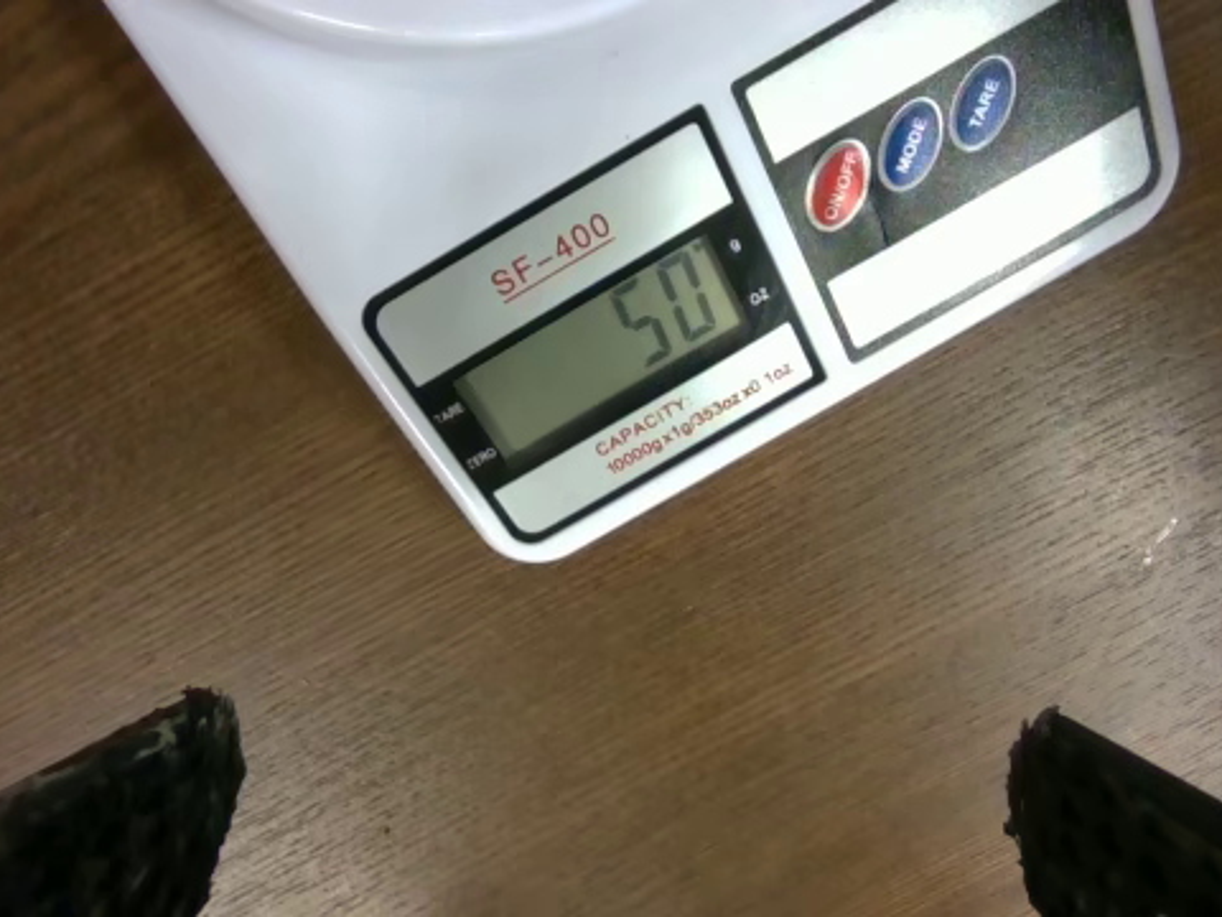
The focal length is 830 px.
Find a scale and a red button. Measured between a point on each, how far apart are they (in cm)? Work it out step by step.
Scale: at (635, 215), depth ~ 14.3 cm
Red button: at (838, 179), depth ~ 14.6 cm
Offset across the image ~ 3.7 cm
Depth offset = 14.6 - 14.3 = 0.3 cm
Total distance = sqrt(offset across the image**2 + depth offset**2) = sqrt(3.7**2 + 0.3**2) = 3.7 cm
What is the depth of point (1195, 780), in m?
0.221
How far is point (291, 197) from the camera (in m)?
0.134
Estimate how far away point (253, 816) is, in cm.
19.4
